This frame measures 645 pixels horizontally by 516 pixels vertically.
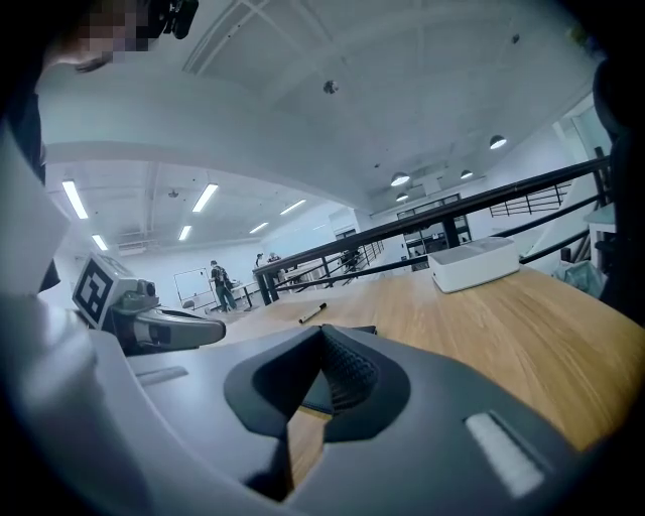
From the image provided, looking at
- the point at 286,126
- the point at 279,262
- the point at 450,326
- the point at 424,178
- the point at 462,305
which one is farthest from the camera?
the point at 424,178

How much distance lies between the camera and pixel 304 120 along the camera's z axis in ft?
7.879

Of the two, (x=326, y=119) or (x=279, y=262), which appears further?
(x=326, y=119)

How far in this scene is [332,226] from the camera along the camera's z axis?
5601 millimetres

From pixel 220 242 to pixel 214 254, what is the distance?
1.937 ft

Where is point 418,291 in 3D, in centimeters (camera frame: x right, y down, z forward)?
(31.5, 13.3, 44.9)

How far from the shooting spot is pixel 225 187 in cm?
361.4

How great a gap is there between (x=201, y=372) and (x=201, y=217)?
609.9 cm

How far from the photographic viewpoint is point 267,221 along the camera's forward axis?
6.047m

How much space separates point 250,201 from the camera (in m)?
4.674

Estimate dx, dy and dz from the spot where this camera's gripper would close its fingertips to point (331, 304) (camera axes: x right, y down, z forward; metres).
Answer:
(0.039, 0.171, 0.514)

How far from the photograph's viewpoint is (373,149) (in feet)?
12.253

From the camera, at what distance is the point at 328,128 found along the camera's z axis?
275.2 centimetres

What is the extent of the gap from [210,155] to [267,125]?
1.177 metres

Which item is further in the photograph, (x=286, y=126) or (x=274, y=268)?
(x=286, y=126)

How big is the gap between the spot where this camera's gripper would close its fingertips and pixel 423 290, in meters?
0.481

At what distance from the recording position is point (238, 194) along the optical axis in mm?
4077

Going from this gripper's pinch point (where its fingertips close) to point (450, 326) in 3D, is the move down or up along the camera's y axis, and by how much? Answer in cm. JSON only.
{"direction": "down", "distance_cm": 9.7}

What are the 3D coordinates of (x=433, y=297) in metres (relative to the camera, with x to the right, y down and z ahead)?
(0.317, 0.132, 0.372)

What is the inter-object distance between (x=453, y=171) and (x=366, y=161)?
4025 millimetres

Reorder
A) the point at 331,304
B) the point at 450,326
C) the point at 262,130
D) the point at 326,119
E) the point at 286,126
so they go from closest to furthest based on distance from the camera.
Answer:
the point at 450,326, the point at 331,304, the point at 262,130, the point at 286,126, the point at 326,119

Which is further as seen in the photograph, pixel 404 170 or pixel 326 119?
pixel 404 170

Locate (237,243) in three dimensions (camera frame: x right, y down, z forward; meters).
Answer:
(-3.804, -0.371, 6.200)

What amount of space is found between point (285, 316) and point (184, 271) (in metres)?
6.101

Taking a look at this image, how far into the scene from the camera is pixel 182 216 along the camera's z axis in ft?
12.650

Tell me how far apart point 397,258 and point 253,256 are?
21.747ft

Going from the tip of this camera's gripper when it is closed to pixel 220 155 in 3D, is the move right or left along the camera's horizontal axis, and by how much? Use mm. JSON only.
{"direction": "left", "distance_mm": 1055}
